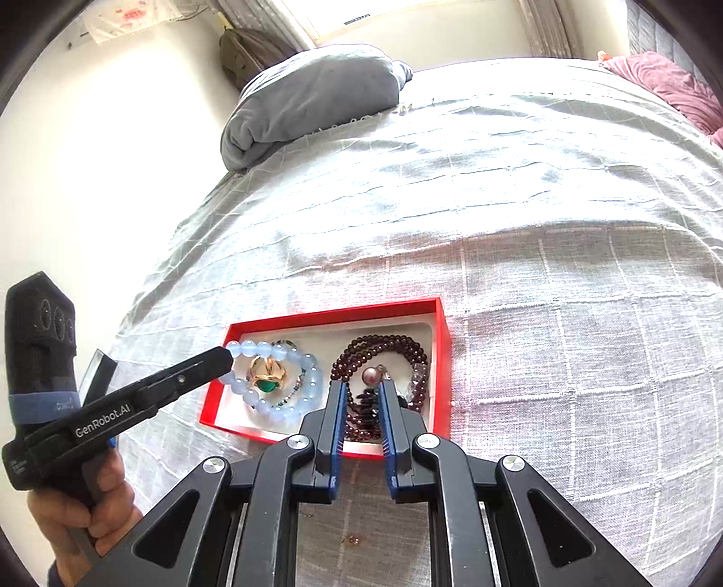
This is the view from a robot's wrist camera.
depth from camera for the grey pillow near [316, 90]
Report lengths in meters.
0.540
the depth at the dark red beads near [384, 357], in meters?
0.171
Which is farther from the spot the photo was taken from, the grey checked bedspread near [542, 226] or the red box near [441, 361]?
grey checked bedspread
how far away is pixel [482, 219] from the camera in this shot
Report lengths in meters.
0.240
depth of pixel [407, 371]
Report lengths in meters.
0.161
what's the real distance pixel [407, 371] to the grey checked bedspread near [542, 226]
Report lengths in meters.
0.172
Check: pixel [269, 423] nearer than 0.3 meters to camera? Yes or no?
Yes
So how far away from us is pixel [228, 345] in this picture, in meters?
0.167
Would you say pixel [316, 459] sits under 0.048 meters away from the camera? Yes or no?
No
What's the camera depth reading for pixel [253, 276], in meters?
0.368
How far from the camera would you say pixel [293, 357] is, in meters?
0.192
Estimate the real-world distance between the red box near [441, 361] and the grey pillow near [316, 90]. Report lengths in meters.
0.748
